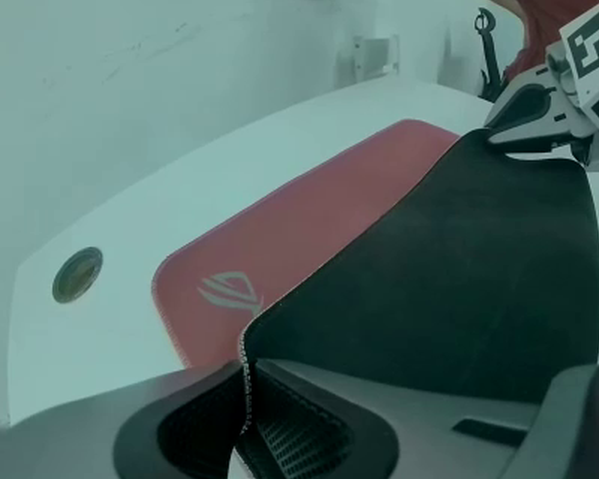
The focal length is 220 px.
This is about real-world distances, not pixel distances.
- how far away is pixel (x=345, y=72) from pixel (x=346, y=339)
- approximately 78.2 cm
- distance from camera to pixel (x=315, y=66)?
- approximately 54.8 cm
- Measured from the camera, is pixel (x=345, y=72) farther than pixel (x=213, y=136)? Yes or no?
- yes
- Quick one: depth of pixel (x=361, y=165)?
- approximately 22.7 cm
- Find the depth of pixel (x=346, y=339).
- approximately 13.0 cm
